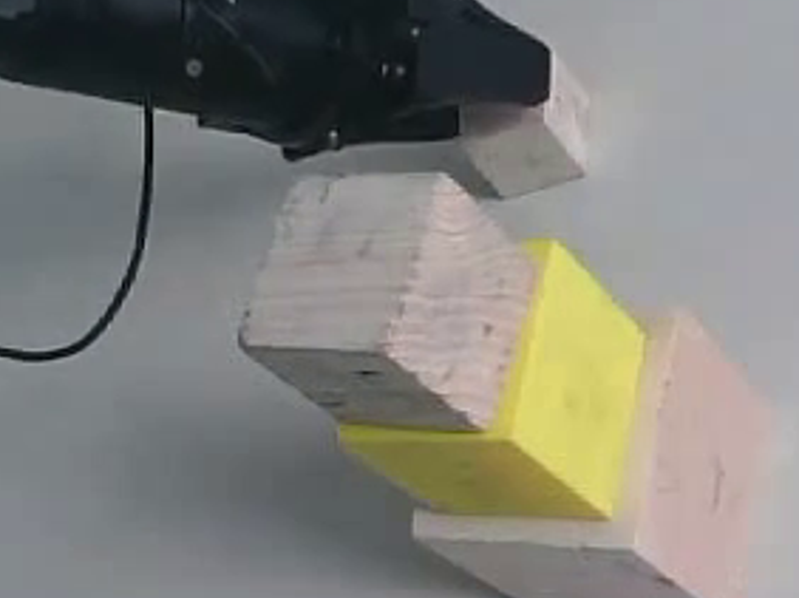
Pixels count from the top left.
(1) If a level laser beam moves downward across the image from its top, which of the yellow cube near (548, 457) or the grainy wood cube near (392, 301) does it cross first?
Solution: the grainy wood cube
(2) If the yellow cube near (548, 457)'s image x-coordinate (increasing rightward) were mistakenly reported using the grainy wood cube near (392, 301)'s, would the value be too small or too large?
Solution: too small
(3) In a 1x2 grid whose cells are indexed by decreasing x, which cell contains the yellow cube near (548, 457), column 0 or column 1?
Solution: column 0
(4) If someone viewed this photo upside down, would the grainy wood cube near (392, 301) look higher than the yellow cube near (548, 457) to them?
Solution: no
